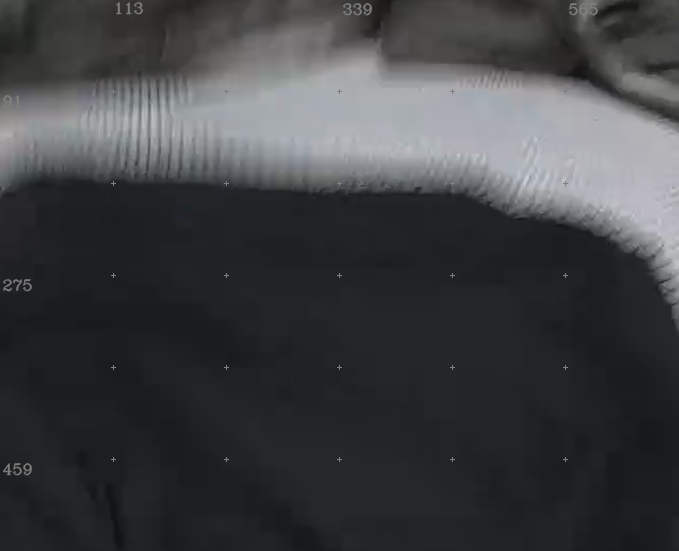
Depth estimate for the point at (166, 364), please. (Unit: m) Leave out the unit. 0.202
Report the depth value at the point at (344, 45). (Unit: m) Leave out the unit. 0.665
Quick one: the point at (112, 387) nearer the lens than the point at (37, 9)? yes
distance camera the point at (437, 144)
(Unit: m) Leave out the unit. 0.458
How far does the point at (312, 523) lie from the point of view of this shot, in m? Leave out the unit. 0.155
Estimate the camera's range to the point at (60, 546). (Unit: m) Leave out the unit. 0.141
